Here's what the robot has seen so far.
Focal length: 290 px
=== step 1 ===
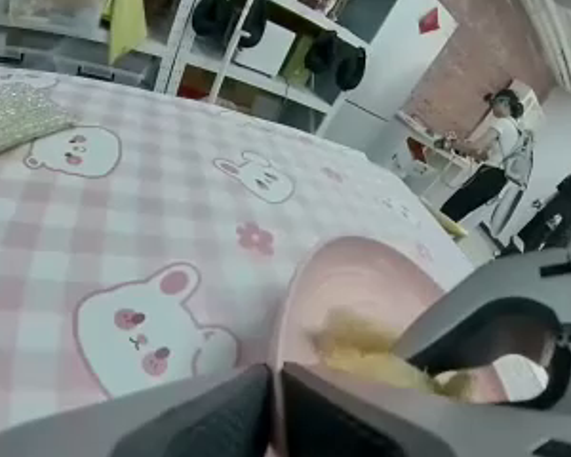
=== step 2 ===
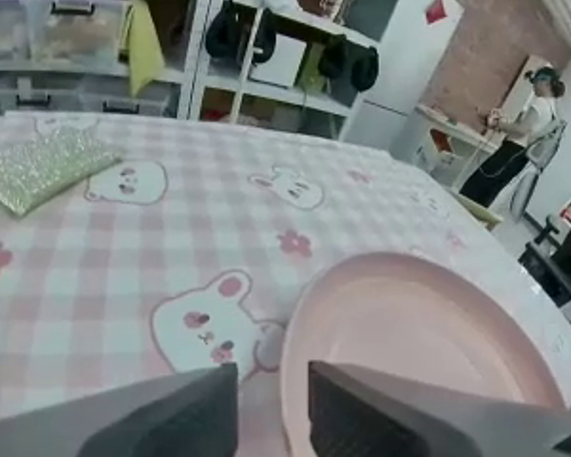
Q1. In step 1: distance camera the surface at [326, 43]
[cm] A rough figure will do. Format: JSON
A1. {"value_cm": 133}

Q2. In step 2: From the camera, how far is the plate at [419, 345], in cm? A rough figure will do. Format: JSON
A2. {"value_cm": 18}

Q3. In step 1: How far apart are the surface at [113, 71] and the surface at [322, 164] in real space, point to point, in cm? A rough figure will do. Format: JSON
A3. {"value_cm": 119}

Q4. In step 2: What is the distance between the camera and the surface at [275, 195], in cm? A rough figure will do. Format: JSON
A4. {"value_cm": 32}

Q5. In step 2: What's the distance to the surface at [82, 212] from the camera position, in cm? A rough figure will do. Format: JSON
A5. {"value_cm": 20}

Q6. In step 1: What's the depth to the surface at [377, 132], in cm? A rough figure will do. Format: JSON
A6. {"value_cm": 205}

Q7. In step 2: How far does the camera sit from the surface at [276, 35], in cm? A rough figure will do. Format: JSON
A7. {"value_cm": 129}

